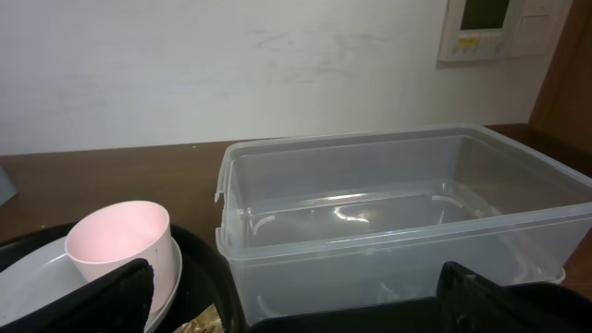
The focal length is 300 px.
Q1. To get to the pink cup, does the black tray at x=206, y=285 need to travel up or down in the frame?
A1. Up.

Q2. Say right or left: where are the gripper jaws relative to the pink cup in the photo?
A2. Right.

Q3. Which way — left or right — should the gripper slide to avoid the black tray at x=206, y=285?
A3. Right.

